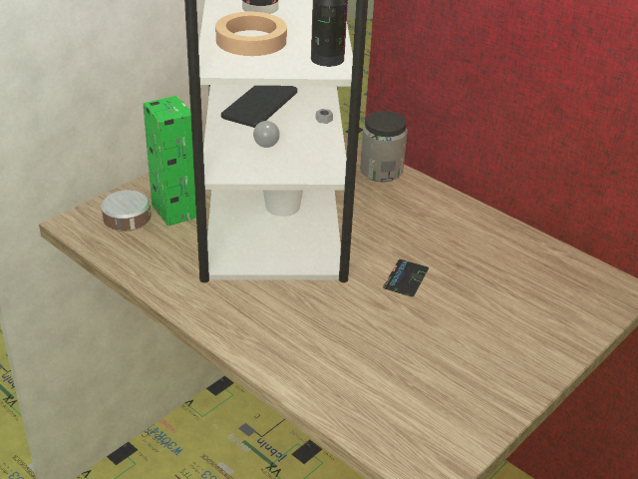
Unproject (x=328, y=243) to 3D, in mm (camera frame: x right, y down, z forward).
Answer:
(16, 8, 1561)

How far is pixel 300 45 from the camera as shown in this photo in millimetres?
1369

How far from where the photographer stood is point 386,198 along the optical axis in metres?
1.70

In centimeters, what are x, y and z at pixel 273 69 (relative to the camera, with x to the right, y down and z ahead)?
(-6.5, -24.3, 130.1)

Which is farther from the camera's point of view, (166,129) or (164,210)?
(164,210)

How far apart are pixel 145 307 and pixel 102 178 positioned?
1.893 feet

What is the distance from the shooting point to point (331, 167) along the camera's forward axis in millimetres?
1428

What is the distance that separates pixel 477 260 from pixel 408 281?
0.14m

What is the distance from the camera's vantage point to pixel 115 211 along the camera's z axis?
61.97 inches

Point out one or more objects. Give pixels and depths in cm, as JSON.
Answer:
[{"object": "jar", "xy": [383, 146], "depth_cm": 168.9}, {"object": "phone", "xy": [258, 104], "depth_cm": 156.7}]

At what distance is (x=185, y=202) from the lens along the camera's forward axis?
1.59 metres

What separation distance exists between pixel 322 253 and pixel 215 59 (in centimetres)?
39.1

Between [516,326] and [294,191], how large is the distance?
447mm

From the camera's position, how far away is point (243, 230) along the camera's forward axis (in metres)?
1.58

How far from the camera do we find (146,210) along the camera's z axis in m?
1.59

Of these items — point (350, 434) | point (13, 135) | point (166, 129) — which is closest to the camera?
point (350, 434)

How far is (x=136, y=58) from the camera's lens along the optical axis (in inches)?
73.46
